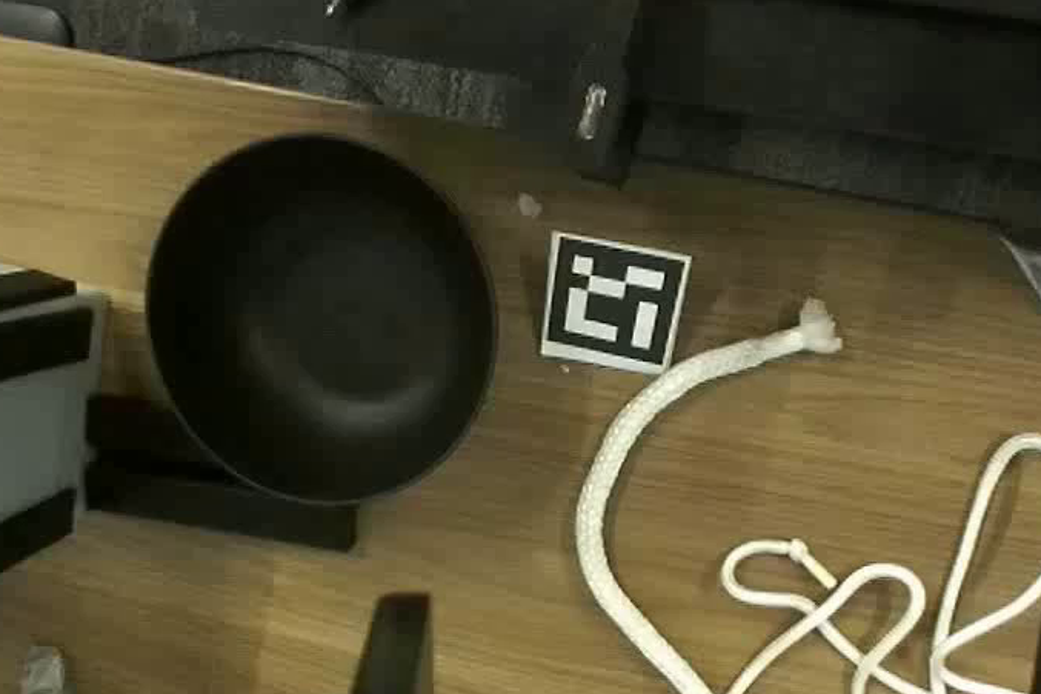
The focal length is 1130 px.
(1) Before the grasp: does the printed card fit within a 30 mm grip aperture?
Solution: no
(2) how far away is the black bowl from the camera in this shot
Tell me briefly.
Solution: 582 mm, roughly.
